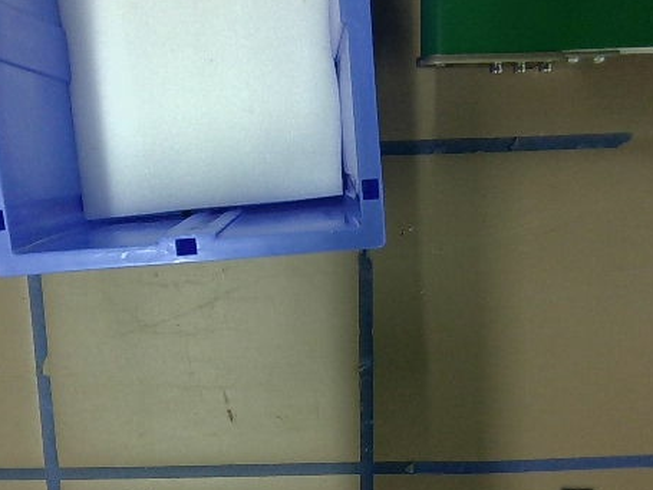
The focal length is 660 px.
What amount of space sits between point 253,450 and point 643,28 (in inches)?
15.01

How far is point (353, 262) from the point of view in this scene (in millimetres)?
478

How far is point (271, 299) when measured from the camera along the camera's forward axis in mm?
481

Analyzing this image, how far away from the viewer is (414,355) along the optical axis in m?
0.49

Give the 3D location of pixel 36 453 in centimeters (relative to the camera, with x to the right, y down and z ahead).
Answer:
(-22.3, 16.0, 49.7)

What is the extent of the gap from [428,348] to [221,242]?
0.696ft

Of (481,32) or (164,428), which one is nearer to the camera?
(481,32)

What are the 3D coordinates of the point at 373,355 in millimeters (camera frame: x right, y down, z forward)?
(35, 81, 488)

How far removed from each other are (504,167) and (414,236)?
0.08 meters

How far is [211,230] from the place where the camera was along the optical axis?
1.192ft

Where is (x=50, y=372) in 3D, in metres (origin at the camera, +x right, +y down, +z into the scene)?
(-0.207, 0.096, 0.488)

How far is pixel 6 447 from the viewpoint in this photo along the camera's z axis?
0.50 meters

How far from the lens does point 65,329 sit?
48.3 centimetres

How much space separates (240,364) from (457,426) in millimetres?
168

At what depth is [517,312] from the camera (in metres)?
0.48

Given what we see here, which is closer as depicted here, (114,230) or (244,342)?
(114,230)

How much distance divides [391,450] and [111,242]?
0.875 ft

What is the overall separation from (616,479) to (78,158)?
45.2cm

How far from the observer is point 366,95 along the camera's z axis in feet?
1.08

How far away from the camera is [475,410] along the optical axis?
1.623 feet

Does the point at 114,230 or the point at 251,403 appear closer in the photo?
the point at 114,230
